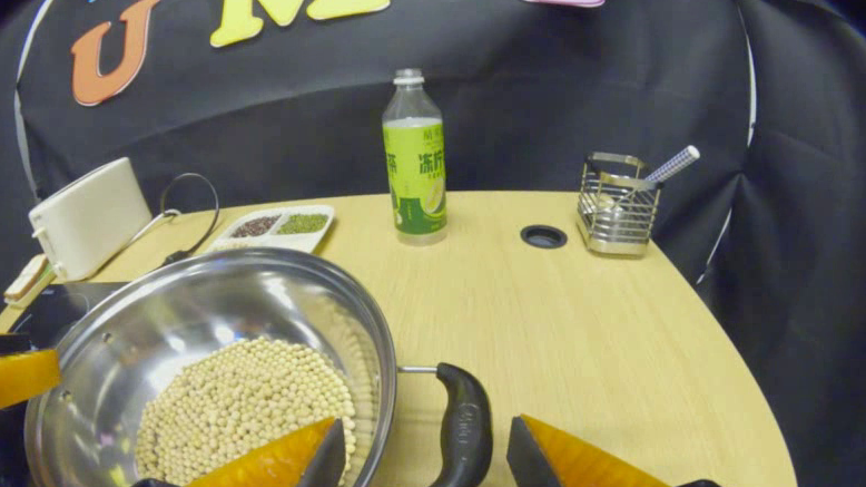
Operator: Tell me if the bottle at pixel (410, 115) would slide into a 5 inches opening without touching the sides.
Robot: yep
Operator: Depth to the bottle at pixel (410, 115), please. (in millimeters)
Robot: approximately 318 millimeters
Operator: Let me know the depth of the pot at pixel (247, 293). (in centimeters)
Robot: approximately 26.9 centimeters
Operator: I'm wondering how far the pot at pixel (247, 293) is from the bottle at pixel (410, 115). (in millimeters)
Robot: approximately 244 millimeters
